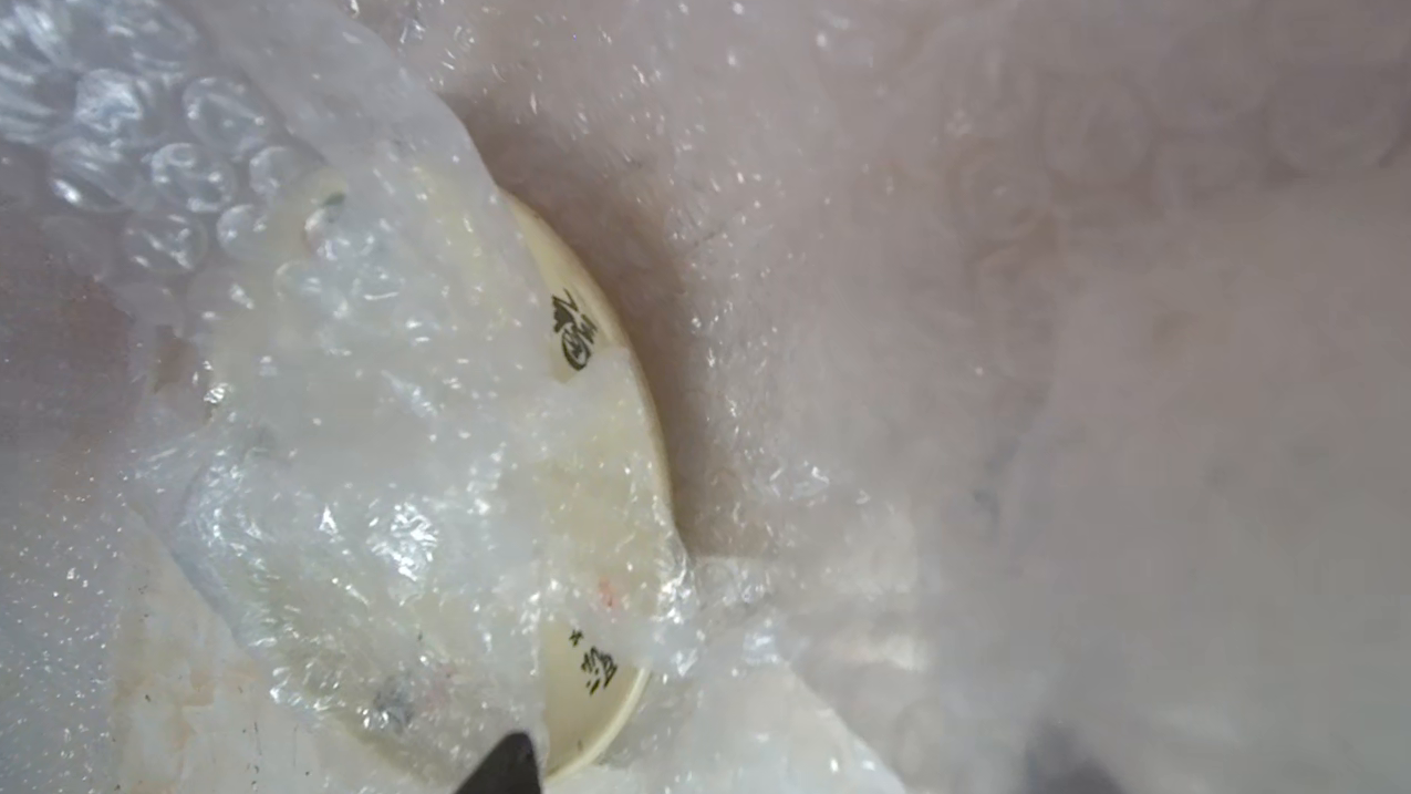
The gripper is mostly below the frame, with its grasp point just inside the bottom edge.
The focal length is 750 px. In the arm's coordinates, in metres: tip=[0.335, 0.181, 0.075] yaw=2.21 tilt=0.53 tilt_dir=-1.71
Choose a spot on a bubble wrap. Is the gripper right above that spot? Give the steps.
Bubble wrap: pixel (1157, 126)
Spot straight below the gripper: (894, 591)
Error right in the image ≈ 0.044 m
Error up in the image ≈ 0.084 m
Image right, in the arm's axes = (cos(yaw), sin(yaw)) = (cos(2.21), sin(2.21)) = (-0.597, 0.803)
Image up, in the arm's axes = (-sin(yaw), cos(yaw)) = (-0.803, -0.597)
Move = error right × image right + error up × image up = 0.044 × (-0.597, 0.803) + 0.084 × (-0.803, -0.597) = (-0.094, -0.015) m
Target = tip + move = (0.335, 0.181) + (-0.094, -0.015) = (0.241, 0.166) m
Distance to move = √((-0.094)² + (-0.015)²) = 0.095 m
Lined up (within 0.02 m)? 0.095 ≥ 0.02, so no
